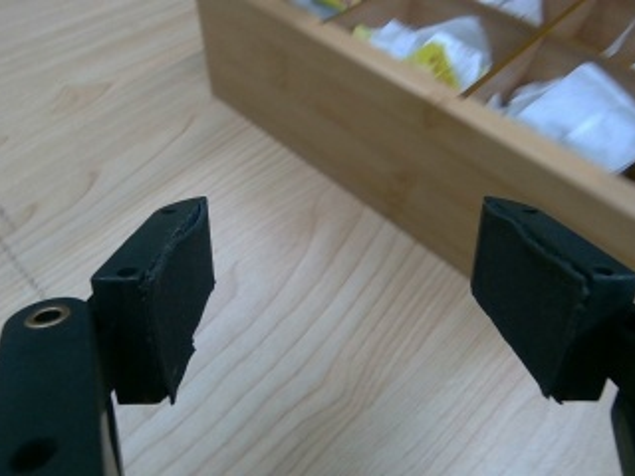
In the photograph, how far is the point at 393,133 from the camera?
178 millimetres

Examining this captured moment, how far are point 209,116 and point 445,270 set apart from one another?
161 mm

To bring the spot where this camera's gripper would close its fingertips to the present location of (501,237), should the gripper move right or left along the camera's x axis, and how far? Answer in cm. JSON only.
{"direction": "right", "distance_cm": 2.5}

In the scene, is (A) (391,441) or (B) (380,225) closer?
(A) (391,441)

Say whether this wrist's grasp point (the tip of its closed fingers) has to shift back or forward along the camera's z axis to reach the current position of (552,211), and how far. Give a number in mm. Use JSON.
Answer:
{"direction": "forward", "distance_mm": 35}

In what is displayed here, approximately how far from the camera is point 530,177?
145 mm

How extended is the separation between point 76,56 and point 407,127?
240 mm

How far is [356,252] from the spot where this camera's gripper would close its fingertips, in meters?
0.093

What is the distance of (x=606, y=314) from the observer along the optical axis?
6.0 cm

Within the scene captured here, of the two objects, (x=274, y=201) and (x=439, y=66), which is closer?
(x=439, y=66)

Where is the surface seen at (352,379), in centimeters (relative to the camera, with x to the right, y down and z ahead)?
(1.4, 5.6, 17.0)

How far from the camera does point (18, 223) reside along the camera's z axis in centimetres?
20.5

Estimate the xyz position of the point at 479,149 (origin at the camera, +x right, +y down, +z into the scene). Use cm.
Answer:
(5.8, -3.2, 15.4)

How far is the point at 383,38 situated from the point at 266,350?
0.146m

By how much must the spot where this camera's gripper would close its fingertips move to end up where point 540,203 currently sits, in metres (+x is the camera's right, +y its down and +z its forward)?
(0.068, -0.014, 0.037)

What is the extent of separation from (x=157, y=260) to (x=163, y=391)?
0.020 metres

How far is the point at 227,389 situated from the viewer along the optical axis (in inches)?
6.51

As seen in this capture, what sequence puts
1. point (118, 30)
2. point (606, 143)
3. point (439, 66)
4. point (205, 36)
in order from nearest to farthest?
1. point (606, 143)
2. point (439, 66)
3. point (205, 36)
4. point (118, 30)

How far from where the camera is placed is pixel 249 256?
0.200 metres

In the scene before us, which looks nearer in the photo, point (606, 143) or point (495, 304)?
point (495, 304)

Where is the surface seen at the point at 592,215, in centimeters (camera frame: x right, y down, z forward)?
(8.8, -0.7, 13.8)

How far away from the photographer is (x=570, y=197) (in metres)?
0.140

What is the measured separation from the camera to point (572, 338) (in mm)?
63

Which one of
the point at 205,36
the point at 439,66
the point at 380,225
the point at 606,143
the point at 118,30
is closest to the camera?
the point at 606,143

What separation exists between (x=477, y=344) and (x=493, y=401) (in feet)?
0.077

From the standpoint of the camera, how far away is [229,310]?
0.605 ft

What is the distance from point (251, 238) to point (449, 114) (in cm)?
10.4
